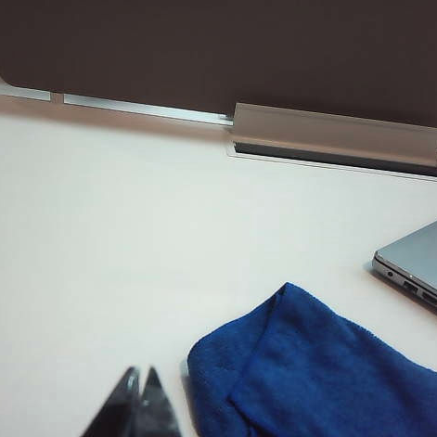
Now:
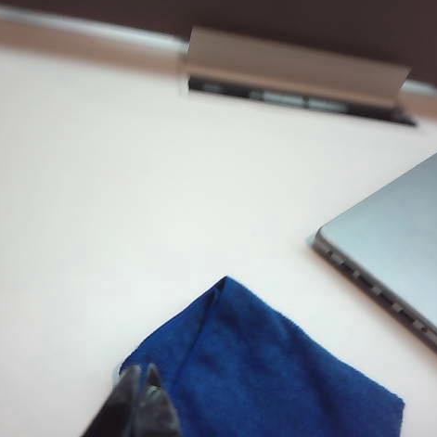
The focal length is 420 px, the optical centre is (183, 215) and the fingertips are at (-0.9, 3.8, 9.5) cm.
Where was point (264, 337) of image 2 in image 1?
[331, 337]
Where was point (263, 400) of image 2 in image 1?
[337, 392]
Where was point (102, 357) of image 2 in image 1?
[167, 352]
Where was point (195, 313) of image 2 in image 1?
[256, 318]
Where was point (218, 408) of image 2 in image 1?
[289, 395]
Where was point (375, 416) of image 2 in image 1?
out of view
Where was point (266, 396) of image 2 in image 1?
[339, 389]
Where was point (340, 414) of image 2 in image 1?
[421, 407]
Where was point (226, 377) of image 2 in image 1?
[295, 369]
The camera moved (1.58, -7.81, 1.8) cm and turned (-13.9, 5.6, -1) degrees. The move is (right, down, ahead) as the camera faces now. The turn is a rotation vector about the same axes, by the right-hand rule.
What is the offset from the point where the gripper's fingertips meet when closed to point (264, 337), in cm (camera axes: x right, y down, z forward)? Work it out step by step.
In image 1: (331, 337)
Lens distortion: small
With the camera's turn undone = (331, 337) rotated by (13.9, -5.6, 1) degrees = (280, 232)
Disparity in y = 232 − 337 = -105 px
Pixels from centre = 232 − 215 = 17 px
Depth = (focal length × move down − pixels from centre × move ahead) ÷ disparity = (420 × (-7.81) − 17 × 1.8) ÷ (-105) = (-3280.2 − 30.6) ÷ (-105) = -3310.8 ÷ (-105) = 31.5 cm
Right of the camera = (x − centre x) × depth ÷ focal length = (264 − 183) × 31.5 ÷ 420 = 6.1 cm
Down from the camera = (y − centre y) × depth ÷ focal length = (337 − 215) × 31.5 ÷ 420 = 9.2 cm
Offset = (right, down, depth) − fingertips = (6.1, 9.2, 31.5) − (-0.9, 3.8, 9.5) = (7.0, 5.4, 22.0) cm
Between the fingers? no
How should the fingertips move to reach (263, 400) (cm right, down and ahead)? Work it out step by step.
In image 1: (337, 392)
Lens distortion: small
With the camera's turn undone = (337, 392) rotated by (13.9, -5.6, 1) degrees = (281, 280)
Disparity in y = 280 − 400 = -120 px
Pixels from centre = 280 − 215 = 65 px
Depth = (focal length × move down − pixels from centre × move ahead) ÷ disparity = (420 × (-7.81) − 65 × 1.8) ÷ (-120) = (-3280.2 − 117) ÷ (-120) = -3397.2 ÷ (-120) = 28.3 cm
Right of the camera = (x − centre x) × depth ÷ focal length = (263 − 183) × 28.3 ÷ 420 = 5.4 cm
Down from the camera = (y − centre y) × depth ÷ focal length = (400 − 215) × 28.3 ÷ 420 = 12.5 cm
Offset = (right, down, depth) − fingertips = (5.4, 12.5, 28.3) − (-0.9, 3.8, 9.5) = (6.3, 8.7, 18.8) cm
Between the fingers? no
